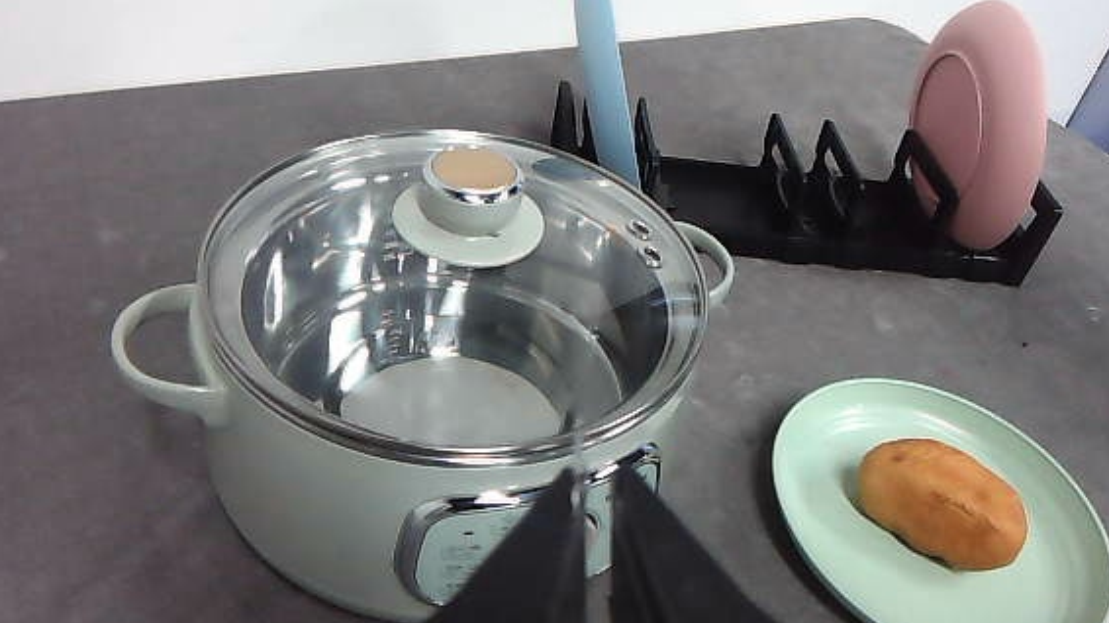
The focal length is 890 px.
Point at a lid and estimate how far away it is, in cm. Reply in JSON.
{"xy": [508, 355], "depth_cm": 54.1}
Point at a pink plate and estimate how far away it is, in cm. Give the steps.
Position in the image: (978, 102)
Edges: (970, 5), (987, 248)
Apparent span = sqrt((987 - 970)^2 + (248 - 5)^2) = 244 px
True span ≈ 19.1 cm
Depth = focal length * true span / apparent span = 890 * 19.1 / 244 = 69.7 cm
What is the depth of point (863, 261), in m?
0.74
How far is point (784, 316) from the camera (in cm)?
68.0
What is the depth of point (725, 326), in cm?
66.0
